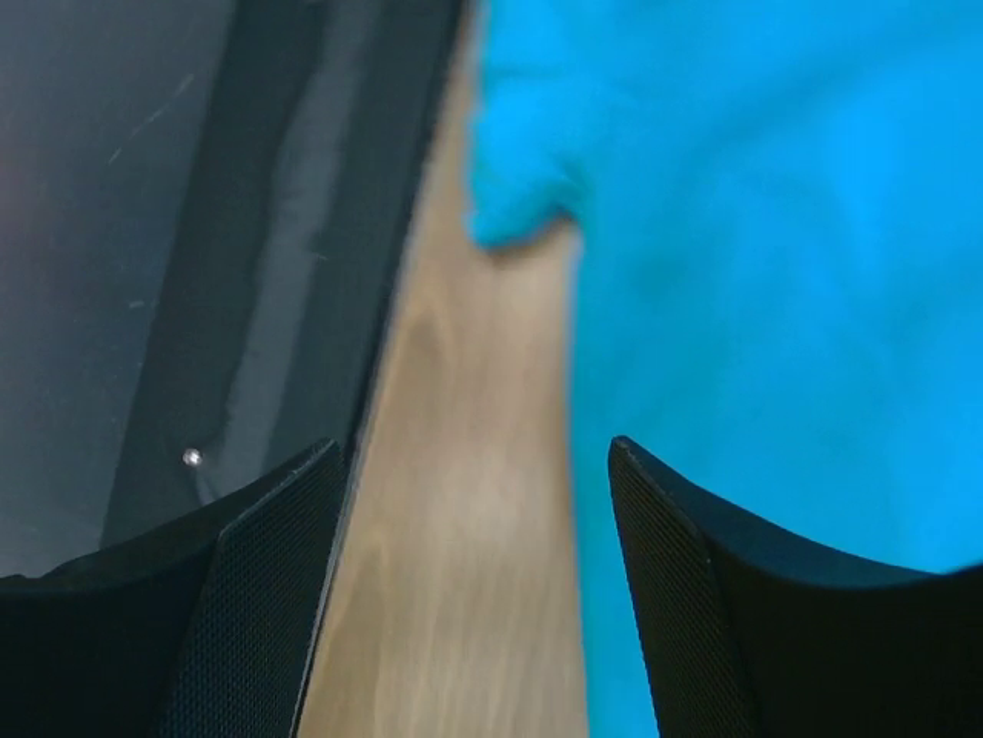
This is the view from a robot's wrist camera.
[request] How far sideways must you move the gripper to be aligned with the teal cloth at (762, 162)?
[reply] right 110 millimetres
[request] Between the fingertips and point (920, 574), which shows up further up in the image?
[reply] the fingertips
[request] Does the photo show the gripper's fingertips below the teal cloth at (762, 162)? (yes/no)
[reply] yes
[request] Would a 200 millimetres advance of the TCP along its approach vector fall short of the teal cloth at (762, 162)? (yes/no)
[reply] no
